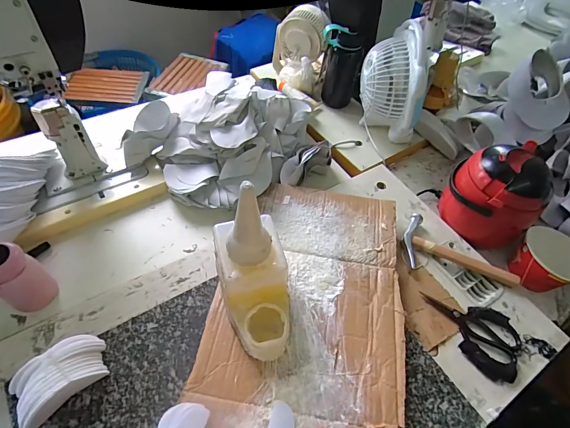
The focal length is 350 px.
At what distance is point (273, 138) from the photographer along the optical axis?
0.849 meters

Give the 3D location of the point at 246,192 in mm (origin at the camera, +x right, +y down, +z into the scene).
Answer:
(-50, -28, 459)

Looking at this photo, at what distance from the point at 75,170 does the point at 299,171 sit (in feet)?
1.666

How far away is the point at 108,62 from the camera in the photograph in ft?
6.494

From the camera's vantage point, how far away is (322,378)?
568 mm

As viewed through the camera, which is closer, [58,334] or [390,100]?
[58,334]

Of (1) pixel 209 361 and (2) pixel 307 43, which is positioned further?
(2) pixel 307 43

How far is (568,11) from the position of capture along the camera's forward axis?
5.852ft

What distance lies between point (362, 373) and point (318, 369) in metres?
0.072

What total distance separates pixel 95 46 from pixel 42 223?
211.9 cm

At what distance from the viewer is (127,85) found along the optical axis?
1.553 metres

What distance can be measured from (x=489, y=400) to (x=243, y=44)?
185.6cm

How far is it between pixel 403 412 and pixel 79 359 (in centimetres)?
49.5

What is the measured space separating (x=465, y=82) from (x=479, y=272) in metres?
0.704

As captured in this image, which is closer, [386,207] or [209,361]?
[209,361]

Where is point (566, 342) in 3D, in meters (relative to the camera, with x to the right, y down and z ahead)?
(0.533, 0.244, 0.668)

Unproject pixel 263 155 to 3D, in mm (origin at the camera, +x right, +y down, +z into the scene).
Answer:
(-49, -132, 802)

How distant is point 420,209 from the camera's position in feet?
2.797

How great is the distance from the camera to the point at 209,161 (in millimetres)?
831

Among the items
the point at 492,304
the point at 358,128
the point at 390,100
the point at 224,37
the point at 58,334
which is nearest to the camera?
the point at 58,334

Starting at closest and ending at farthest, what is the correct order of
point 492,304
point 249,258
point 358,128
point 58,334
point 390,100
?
point 249,258
point 58,334
point 492,304
point 390,100
point 358,128

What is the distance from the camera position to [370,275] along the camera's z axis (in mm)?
687

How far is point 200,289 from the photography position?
0.651 m
